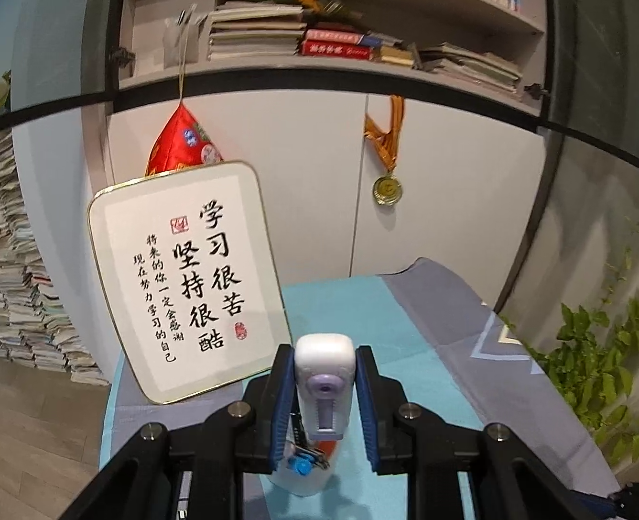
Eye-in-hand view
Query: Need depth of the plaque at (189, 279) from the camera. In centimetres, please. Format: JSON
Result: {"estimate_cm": 28}
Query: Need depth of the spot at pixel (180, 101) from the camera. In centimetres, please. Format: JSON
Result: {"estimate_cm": 43}
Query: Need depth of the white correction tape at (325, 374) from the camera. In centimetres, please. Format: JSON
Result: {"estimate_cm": 11}
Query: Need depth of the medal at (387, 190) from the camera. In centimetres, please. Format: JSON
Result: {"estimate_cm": 59}
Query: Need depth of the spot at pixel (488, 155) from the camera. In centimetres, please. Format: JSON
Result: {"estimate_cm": 58}
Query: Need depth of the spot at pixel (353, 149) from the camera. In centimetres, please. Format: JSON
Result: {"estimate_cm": 55}
